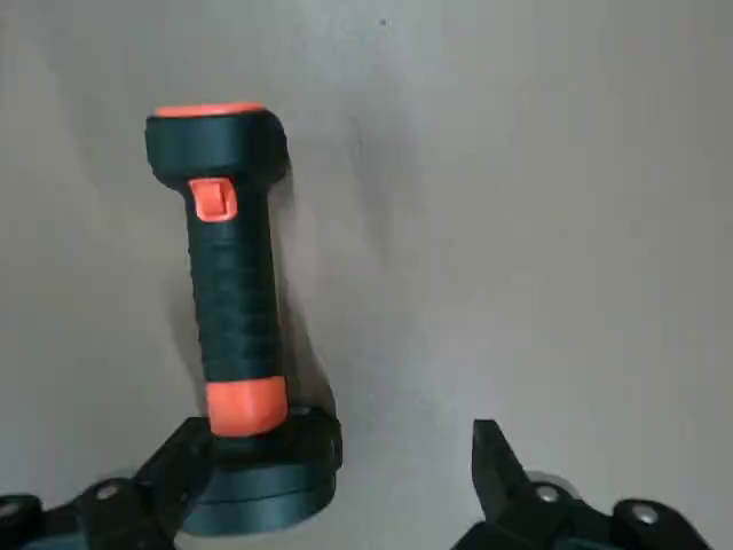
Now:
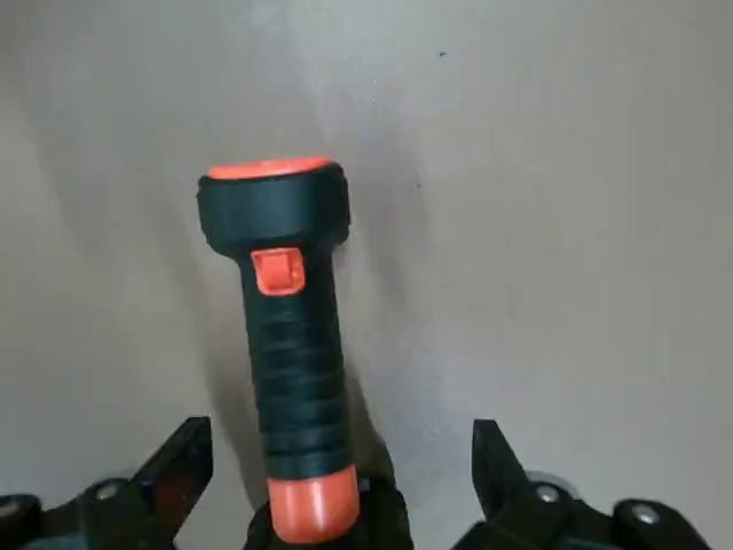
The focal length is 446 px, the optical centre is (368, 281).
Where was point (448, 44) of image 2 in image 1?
[388, 14]
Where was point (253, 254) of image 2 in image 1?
[191, 183]
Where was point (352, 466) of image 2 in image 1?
[280, 378]
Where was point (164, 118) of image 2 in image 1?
[131, 72]
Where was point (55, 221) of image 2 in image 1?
[32, 161]
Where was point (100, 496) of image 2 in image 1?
on the gripper
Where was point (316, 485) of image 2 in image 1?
[244, 387]
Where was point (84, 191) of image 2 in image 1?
[58, 135]
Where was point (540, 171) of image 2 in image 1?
[469, 134]
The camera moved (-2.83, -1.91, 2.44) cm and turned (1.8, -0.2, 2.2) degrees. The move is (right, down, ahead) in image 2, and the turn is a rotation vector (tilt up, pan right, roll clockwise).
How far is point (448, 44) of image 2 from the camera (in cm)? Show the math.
In image 1: (388, 14)
Lens distortion: small
Without the rotation = (388, 14) rotated by (-1.8, 0.2, -2.2) degrees = (379, 32)
Parallax in x = 379 - 448 = -69 px
Pixels from centre = 379 - 368 = 11 px
Depth = (focal length × move right - pixels from centre × move ahead) / parallax = (446 × (-2.83) - 11 × 2.44) / (-69) = (-1262.18 - 26.84) / (-69) = -1289.02 / (-69) = 18.7 cm
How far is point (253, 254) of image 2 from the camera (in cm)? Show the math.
In image 1: (191, 183)
Lens distortion: small
Without the rotation = (191, 183) rotated by (-1.8, 0.2, -2.2) degrees = (191, 204)
Parallax in x = 191 - 253 = -62 px
Pixels from centre = 191 - 368 = -177 px
Depth = (focal length × move right - pixels from centre × move ahead) / parallax = (446 × (-2.83) - (-177) × 2.44) / (-62) = (-1262.18 - (-431.88)) / (-62) = -830.3 / (-62) = 13.4 cm
